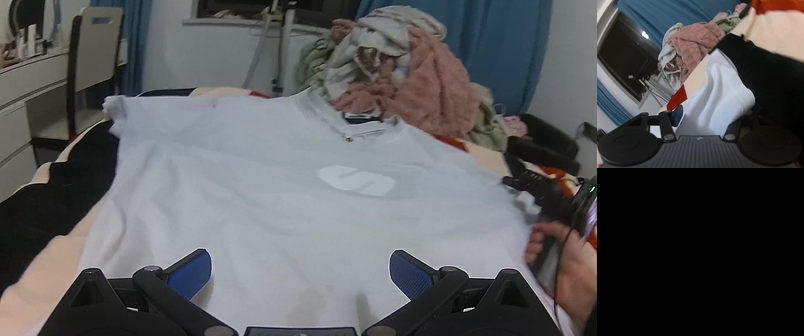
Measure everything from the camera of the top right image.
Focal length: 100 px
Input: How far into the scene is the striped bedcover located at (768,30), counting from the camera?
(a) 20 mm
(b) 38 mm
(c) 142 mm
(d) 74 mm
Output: c
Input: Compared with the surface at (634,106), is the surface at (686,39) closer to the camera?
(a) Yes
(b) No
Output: a
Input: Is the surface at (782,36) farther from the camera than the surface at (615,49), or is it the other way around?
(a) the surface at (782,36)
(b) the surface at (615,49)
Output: b
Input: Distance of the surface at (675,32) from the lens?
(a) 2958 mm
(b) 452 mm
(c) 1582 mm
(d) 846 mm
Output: d
